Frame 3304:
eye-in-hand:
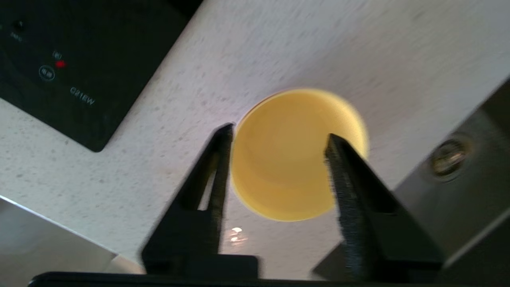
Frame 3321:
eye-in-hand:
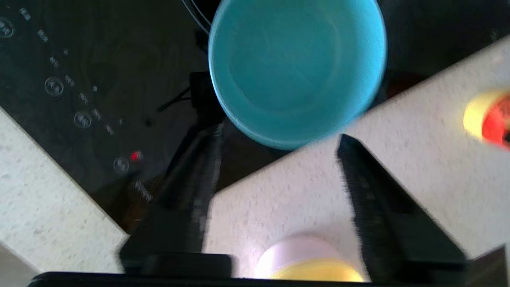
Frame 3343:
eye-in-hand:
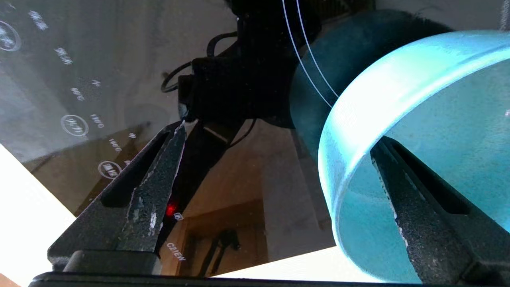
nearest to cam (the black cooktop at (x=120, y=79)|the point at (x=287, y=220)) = The black cooktop at (x=120, y=79).
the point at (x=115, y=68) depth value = 127 millimetres.
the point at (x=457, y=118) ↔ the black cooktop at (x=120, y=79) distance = 184 millimetres.
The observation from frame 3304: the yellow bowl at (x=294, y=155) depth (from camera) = 252 millimetres.
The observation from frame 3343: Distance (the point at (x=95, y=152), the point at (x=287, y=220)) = 133 millimetres.
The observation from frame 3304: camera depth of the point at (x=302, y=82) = 255 millimetres.
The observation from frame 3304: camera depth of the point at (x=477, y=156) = 540 millimetres.
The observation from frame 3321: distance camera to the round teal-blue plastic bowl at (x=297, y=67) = 213 millimetres.
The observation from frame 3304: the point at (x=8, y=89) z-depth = 228 millimetres.
